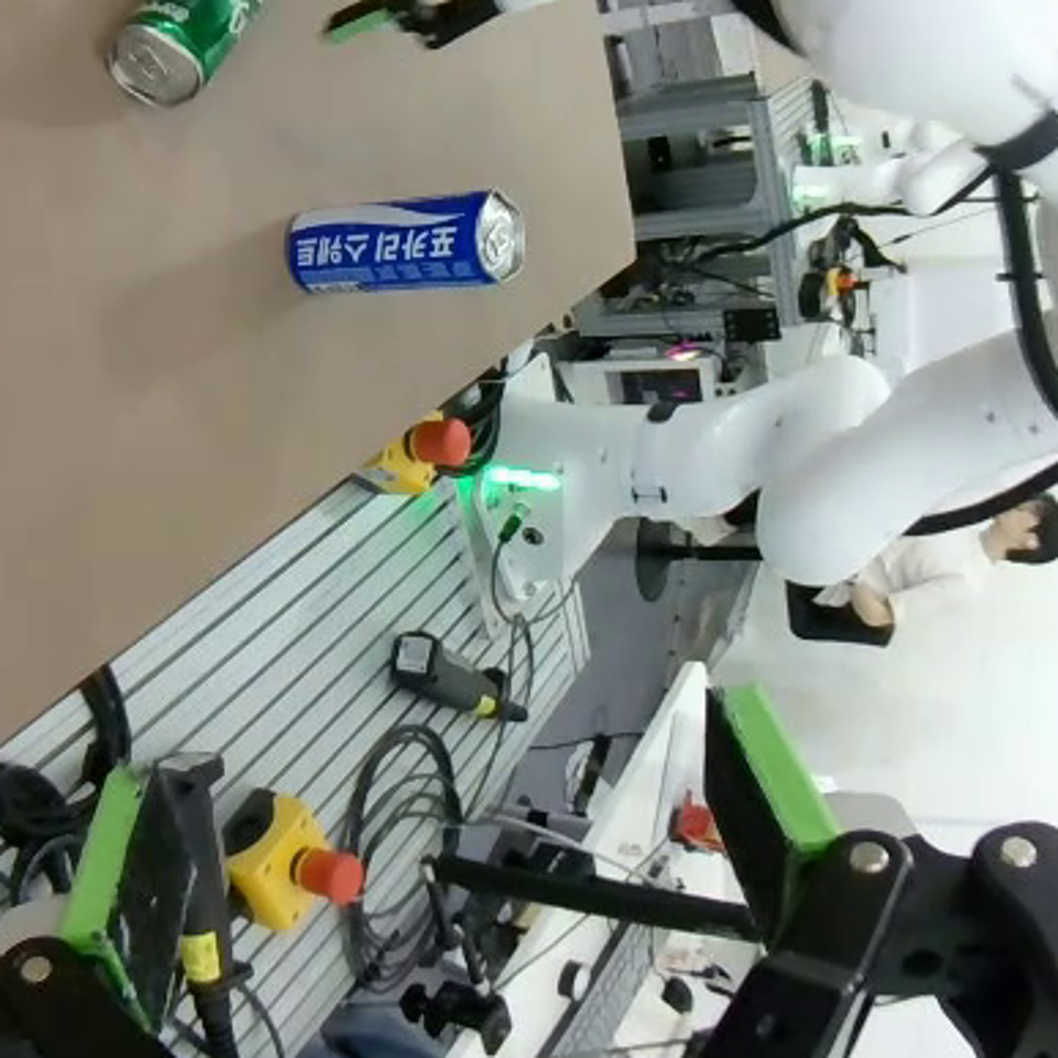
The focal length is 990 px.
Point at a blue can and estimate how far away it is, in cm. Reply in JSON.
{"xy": [400, 244], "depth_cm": 53.0}
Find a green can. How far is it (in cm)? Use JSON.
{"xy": [203, 1], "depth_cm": 41.5}
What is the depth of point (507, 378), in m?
1.039
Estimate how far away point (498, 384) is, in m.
1.017
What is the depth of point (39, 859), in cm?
53.5
